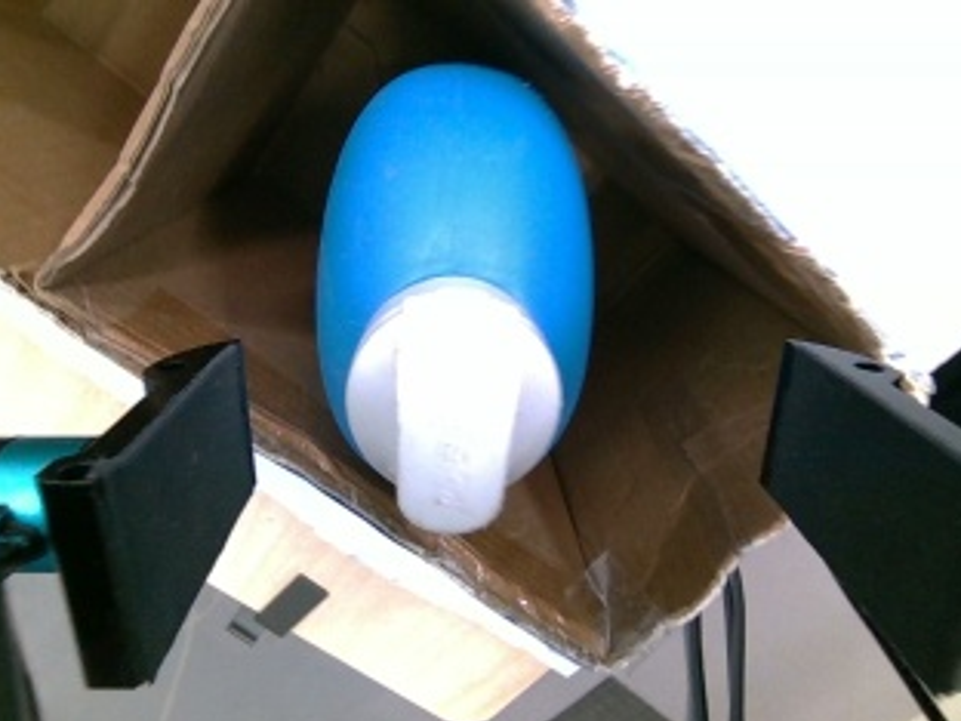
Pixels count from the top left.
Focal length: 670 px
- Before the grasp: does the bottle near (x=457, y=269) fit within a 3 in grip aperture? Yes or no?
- Yes.
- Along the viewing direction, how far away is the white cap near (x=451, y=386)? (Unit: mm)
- About 92 mm.
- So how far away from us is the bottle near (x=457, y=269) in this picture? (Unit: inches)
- Roughly 4.4 in.
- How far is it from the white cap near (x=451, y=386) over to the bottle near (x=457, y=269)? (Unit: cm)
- Just about 2.8 cm.
